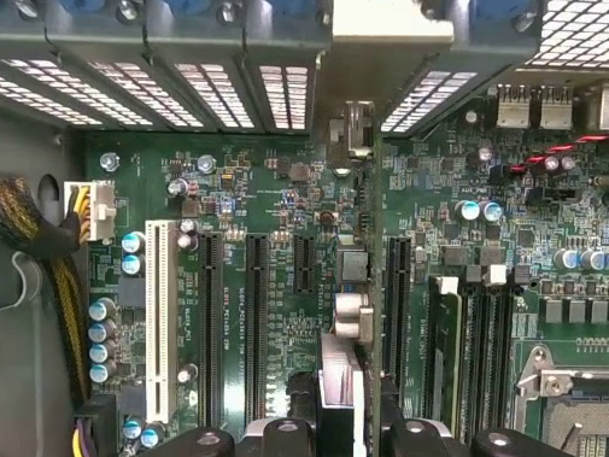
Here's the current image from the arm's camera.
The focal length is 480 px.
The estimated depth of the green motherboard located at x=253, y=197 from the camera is 209mm.
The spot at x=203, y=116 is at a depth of 174mm.
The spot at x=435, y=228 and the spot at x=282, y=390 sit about 99mm from each other.
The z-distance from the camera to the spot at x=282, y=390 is 209mm.
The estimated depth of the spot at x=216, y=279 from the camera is 206mm.
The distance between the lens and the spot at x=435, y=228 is 210mm.
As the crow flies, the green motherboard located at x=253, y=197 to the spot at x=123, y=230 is 59mm.
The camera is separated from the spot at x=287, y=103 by 155mm.
